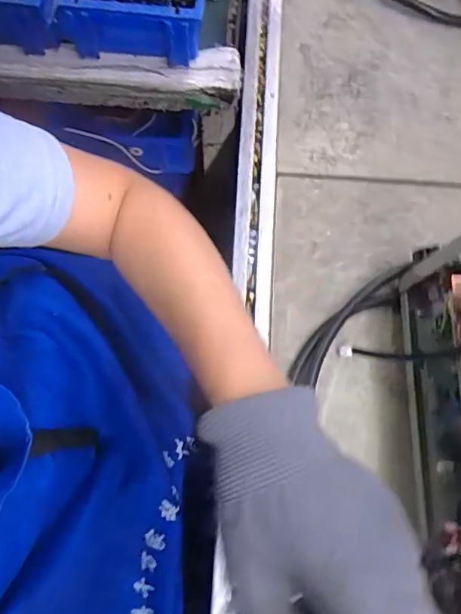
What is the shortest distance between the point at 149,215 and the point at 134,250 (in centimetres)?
2.7

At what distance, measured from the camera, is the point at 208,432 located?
9.34 inches

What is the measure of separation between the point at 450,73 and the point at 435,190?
0.14m

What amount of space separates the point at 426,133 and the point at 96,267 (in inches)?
15.67

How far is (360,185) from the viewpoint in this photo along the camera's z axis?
0.51 m

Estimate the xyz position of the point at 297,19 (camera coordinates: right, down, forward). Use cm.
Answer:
(7.8, -33.7, 54.9)

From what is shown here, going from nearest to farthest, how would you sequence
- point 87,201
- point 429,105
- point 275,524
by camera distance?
point 275,524 → point 87,201 → point 429,105

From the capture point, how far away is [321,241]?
49.1 centimetres

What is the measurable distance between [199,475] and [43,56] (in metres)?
0.49

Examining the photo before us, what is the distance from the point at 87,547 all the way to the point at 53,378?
0.17 metres

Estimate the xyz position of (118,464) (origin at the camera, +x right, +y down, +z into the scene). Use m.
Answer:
(-0.114, 0.158, 0.507)

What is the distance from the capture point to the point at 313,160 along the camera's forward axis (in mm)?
509

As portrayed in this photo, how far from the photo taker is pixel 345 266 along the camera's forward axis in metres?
0.49

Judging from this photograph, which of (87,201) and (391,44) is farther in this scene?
(391,44)

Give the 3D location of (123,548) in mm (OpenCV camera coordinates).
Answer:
(-107, 238, 501)

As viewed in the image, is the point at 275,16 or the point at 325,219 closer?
the point at 325,219

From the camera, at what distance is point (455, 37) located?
0.54 metres

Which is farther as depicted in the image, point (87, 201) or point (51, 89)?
point (51, 89)

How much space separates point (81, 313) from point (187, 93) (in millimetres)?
262

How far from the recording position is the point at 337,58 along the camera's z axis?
531mm

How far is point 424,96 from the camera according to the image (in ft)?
1.73

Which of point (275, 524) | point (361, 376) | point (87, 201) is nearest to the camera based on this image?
point (275, 524)

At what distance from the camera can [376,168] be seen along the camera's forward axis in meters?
0.51
